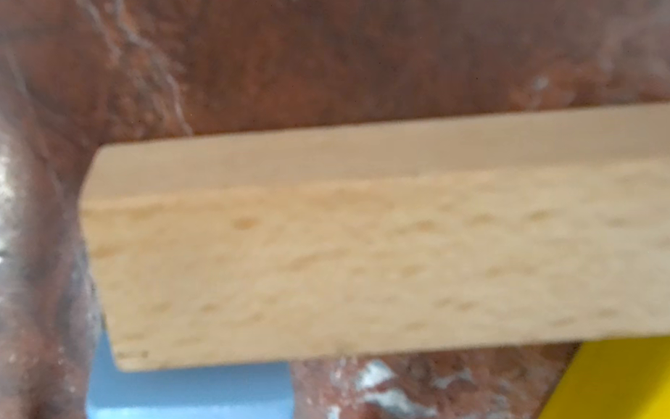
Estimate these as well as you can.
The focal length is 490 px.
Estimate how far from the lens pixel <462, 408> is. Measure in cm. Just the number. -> 10.0
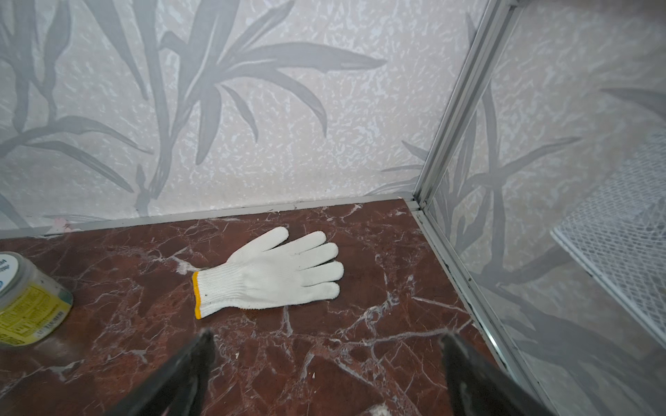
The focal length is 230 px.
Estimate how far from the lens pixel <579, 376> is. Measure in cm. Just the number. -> 29.9
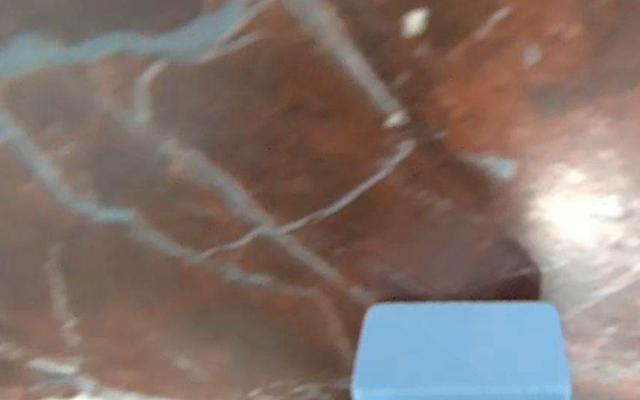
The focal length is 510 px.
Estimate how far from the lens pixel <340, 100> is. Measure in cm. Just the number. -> 6.2
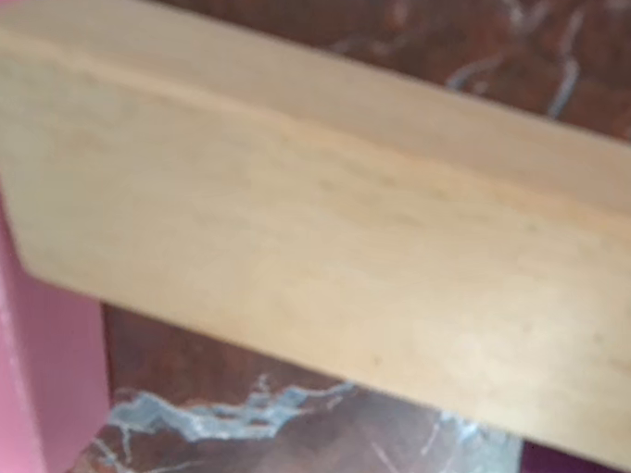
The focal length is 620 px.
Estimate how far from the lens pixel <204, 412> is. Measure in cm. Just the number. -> 10.0
